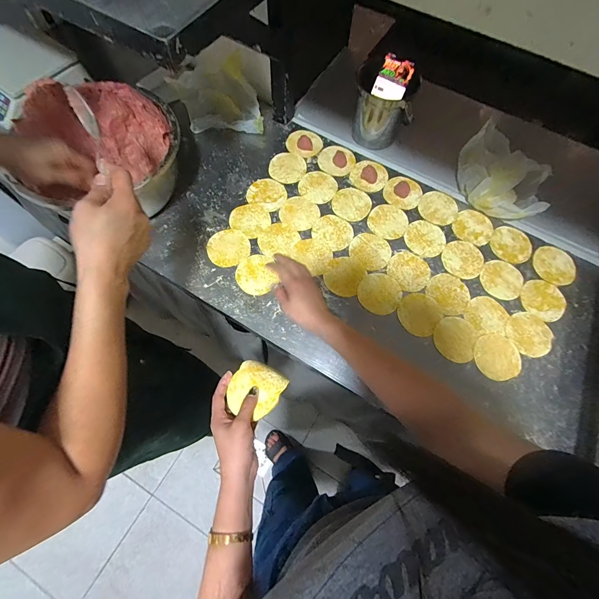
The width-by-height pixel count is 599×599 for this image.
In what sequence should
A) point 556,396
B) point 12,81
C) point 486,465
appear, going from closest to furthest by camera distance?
point 486,465 → point 556,396 → point 12,81

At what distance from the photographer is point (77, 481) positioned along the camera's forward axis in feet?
0.928

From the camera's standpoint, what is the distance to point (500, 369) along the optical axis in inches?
21.32

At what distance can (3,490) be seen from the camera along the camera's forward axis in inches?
8.65

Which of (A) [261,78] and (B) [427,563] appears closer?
(B) [427,563]

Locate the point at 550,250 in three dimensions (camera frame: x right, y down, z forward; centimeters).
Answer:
(52.3, -10.3, 63.6)

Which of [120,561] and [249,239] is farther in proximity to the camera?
[120,561]

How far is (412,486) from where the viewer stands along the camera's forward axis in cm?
24.1

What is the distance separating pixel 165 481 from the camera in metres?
1.178

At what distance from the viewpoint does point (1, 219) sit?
97.6 centimetres

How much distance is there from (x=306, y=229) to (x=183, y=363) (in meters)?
0.426

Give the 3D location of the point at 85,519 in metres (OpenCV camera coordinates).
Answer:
(-0.834, 0.860, 1.194)

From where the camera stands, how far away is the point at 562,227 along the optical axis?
0.664 meters

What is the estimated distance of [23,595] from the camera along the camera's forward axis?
1.063m

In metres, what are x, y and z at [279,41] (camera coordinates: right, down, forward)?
(-0.038, -0.494, 0.586)

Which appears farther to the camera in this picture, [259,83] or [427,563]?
[259,83]

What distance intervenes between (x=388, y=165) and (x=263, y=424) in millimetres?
1042

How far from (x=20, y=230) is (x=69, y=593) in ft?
4.231

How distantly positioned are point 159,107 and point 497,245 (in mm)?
718

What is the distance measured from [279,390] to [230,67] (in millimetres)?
715

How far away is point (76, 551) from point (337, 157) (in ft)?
5.374

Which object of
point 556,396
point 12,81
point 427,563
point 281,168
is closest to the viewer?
point 427,563

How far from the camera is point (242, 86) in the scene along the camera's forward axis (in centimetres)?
71.8
